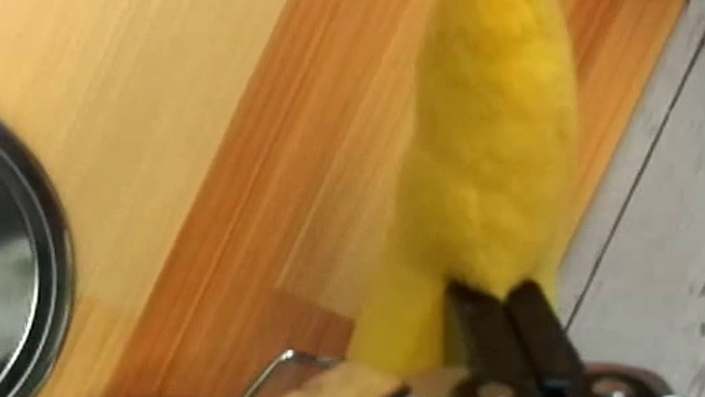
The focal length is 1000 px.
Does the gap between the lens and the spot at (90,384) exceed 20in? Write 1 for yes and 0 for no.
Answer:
0
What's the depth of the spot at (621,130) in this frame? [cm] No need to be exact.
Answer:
32cm or so.
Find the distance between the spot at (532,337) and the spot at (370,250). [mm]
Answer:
Roughly 153mm in a straight line.
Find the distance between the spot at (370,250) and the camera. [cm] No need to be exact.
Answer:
It's roughly 30cm from the lens.
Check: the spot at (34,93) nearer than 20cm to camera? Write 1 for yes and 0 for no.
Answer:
0
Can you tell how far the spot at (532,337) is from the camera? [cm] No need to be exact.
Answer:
Estimated at 14cm.
